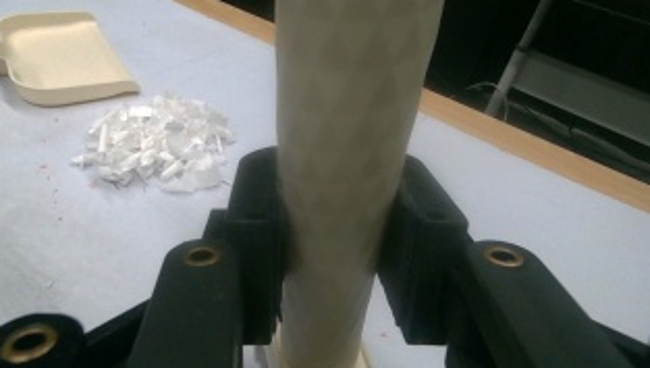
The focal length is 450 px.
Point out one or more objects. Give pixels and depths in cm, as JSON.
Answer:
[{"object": "handle", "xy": [349, 80], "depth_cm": 6.5}, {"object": "scraps", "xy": [152, 144], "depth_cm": 35.4}]

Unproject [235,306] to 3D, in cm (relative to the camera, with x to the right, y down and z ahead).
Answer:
(-1.2, 1.6, 6.0)

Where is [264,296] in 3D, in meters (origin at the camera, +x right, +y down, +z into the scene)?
(-0.011, 0.020, 0.079)

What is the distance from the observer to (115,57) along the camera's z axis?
451 millimetres

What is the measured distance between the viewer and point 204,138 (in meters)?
0.38

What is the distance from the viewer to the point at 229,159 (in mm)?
366

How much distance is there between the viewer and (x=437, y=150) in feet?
1.42

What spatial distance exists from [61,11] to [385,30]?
0.60 m

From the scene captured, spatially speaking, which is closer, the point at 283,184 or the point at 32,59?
the point at 283,184

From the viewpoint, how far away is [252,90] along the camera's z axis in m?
0.46

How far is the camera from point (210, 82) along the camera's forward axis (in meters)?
0.45

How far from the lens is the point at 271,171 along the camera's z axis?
9.4cm

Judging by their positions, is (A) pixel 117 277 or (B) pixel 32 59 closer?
(A) pixel 117 277

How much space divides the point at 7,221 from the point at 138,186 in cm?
8.5

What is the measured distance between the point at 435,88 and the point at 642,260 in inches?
64.84

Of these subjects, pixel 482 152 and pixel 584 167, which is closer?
pixel 482 152

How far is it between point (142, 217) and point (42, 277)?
71mm

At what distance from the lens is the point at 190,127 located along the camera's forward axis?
14.64 inches
